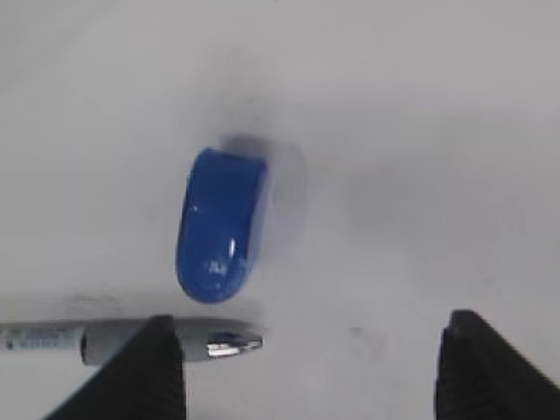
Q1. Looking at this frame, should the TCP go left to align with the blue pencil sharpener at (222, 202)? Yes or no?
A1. yes

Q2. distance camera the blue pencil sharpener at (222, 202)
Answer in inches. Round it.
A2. 7

